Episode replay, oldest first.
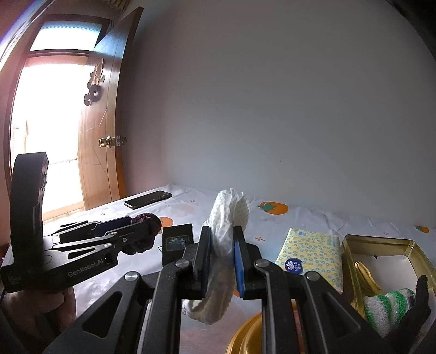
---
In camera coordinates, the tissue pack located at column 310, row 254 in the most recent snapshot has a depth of 18 centimetres.
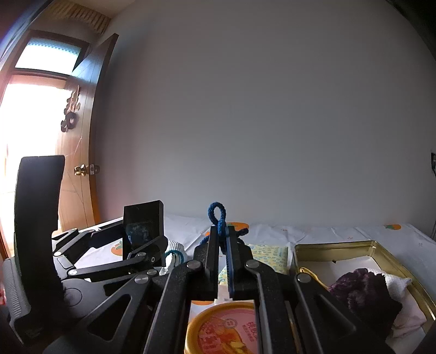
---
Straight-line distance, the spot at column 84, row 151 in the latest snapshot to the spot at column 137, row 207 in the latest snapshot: 85 centimetres.
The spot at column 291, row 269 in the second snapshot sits 23 centimetres from the camera.
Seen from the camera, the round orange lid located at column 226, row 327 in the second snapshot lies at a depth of 12 centimetres.
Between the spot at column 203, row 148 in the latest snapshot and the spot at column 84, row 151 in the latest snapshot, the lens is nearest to the spot at column 203, row 148 in the latest snapshot.
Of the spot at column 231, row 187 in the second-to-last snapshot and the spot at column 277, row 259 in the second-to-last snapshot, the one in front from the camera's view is the spot at column 277, row 259 in the second-to-last snapshot.
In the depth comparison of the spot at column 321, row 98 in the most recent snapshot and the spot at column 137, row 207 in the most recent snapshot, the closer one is the spot at column 137, row 207 in the most recent snapshot.
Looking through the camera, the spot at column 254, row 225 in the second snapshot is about 54 centimetres away.
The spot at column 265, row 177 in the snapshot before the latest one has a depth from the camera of 53 centimetres.
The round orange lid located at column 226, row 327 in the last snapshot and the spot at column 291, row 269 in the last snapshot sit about 16 centimetres from each other.
